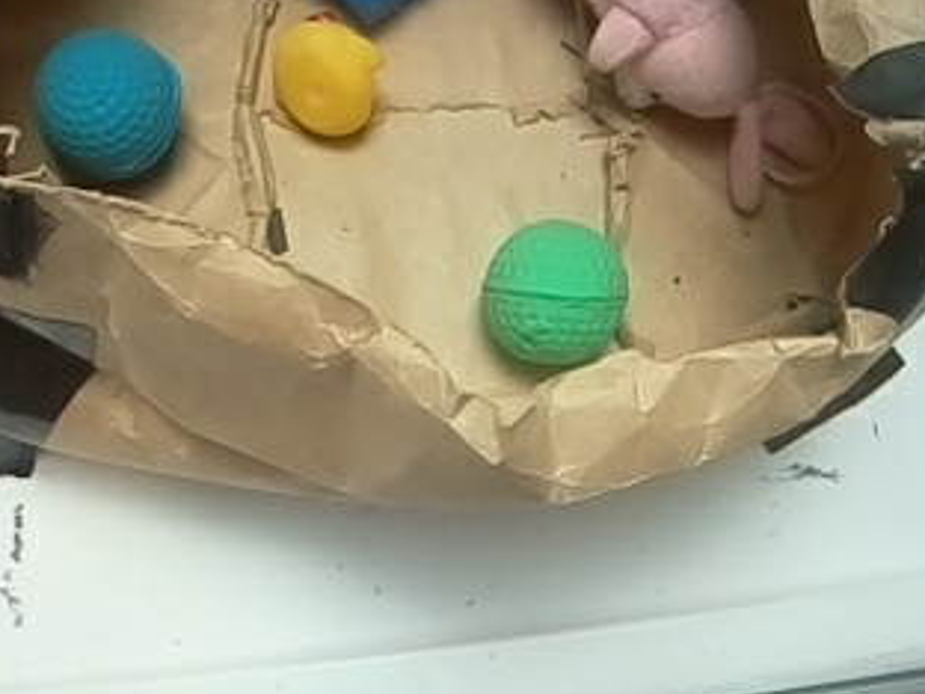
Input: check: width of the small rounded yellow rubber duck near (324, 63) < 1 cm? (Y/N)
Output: N
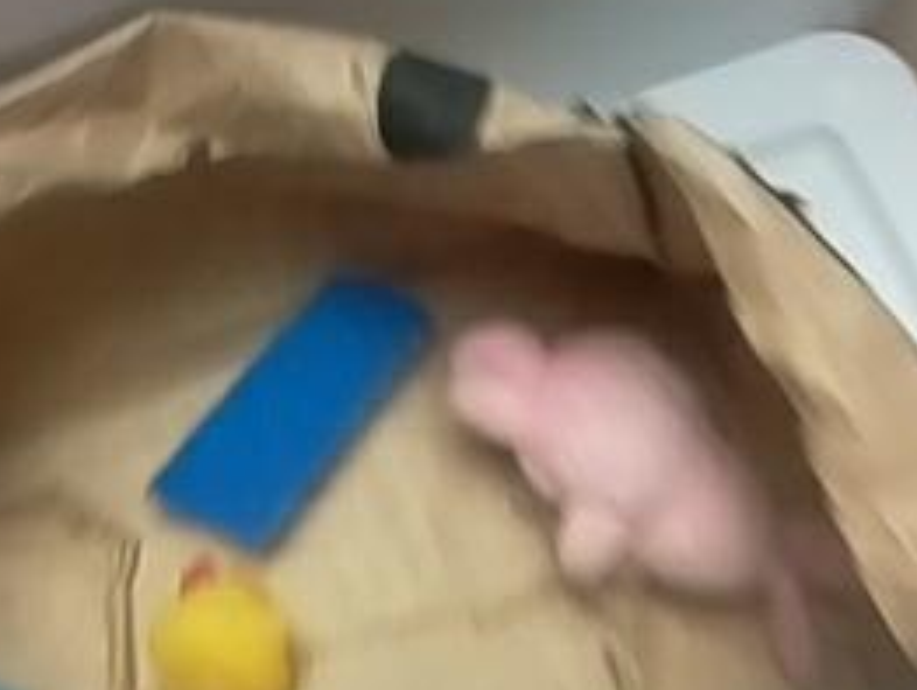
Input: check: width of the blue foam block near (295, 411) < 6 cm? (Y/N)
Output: Y
